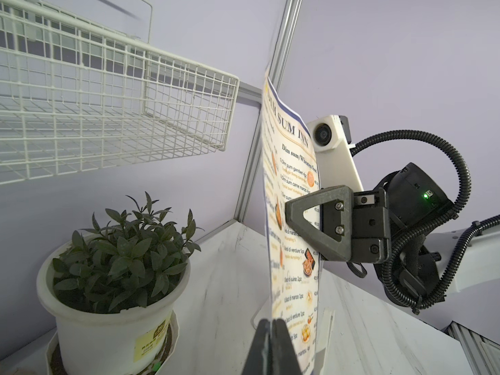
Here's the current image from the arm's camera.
If this photo were flipped top-to-bottom, on which side would the potted plant at (97, 307) appear, left or right?
left
Should the camera swing left or right to carry the potted plant at (97, 307) away from the centre of the view?
right
If the photo is revealed on screen with an upward wipe, which of the menus at (288, 149) or the potted plant at (97, 307) shows up first?
the potted plant
